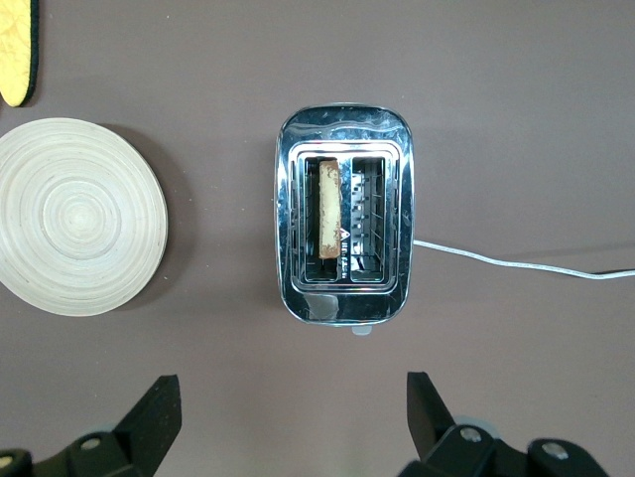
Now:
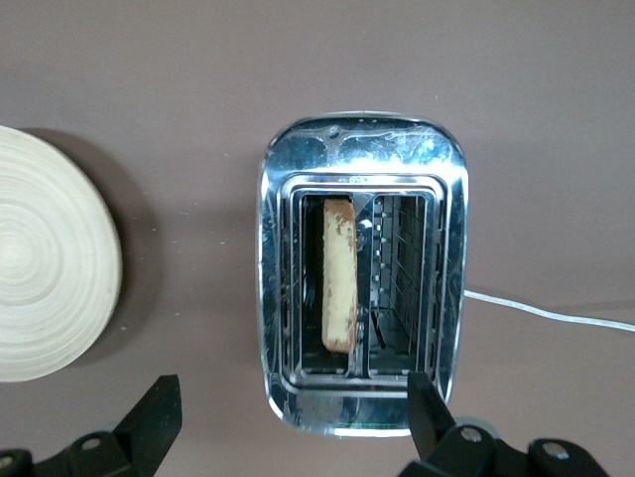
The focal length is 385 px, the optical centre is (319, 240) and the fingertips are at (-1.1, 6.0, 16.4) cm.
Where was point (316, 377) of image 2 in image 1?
[316, 282]
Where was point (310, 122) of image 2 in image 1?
[309, 110]
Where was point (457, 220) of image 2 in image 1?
[407, 172]
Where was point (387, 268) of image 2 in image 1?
[366, 219]
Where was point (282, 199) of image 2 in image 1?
[291, 160]
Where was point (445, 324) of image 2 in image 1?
[402, 242]
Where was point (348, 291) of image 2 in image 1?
[335, 211]
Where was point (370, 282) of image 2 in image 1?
[351, 216]
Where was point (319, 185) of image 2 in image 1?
[316, 150]
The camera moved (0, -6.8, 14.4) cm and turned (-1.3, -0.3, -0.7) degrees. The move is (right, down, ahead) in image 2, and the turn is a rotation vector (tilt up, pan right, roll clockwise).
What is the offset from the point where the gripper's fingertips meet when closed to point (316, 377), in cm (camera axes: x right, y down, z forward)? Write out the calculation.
Same point in image 1: (316, 282)
Lens distortion: small
With the camera's turn undone = (316, 282) rotated by (1.3, 0.3, 0.7) degrees = (318, 273)
Disparity in y = 273 - 377 = -104 px
Pixels from centre = 273 - 240 = 33 px
Depth = (focal length * move down - pixels from centre * move ahead) / disparity = (385 * (-6.8) - 33 * 14.4) / (-104) = (-2618 - 475.2) / (-104) = -3093.2 / (-104) = 29.7 cm
Right of the camera = (x - centre x) * depth / focal length = (316 - 319) * 29.7 / 385 = -0.2 cm
Down from the camera = (y - centre y) * depth / focal length = (377 - 240) * 29.7 / 385 = 10.6 cm
From the fingertips = (right, down, depth) - fingertips = (-0.2, 10.6, 29.7) - (-1.1, 6.0, 16.4) = (0.9, 4.6, 13.3) cm
Between the fingers? no
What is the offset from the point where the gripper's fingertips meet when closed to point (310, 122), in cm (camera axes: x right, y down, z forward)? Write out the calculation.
Same point in image 1: (309, 110)
Lens distortion: small
With the camera's turn undone = (309, 110) rotated by (1.3, 0.3, 0.7) degrees = (313, 100)
Disparity in y = 100 - 122 = -22 px
Pixels from centre = 100 - 240 = -140 px
Depth = (focal length * move down - pixels from centre * move ahead) / disparity = (385 * (-6.8) - (-140) * 14.4) / (-22) = (-2618 - (-2016)) / (-22) = -602 / (-22) = 27.4 cm
Right of the camera = (x - centre x) * depth / focal length = (310 - 319) * 27.4 / 385 = -0.6 cm
Down from the camera = (y - centre y) * depth / focal length = (122 - 240) * 27.4 / 385 = -8.4 cm
From the fingertips = (right, down, depth) - fingertips = (-0.6, -8.4, 27.4) - (-1.1, 6.0, 16.4) = (0.5, -14.4, 11.0) cm
Between the fingers? no
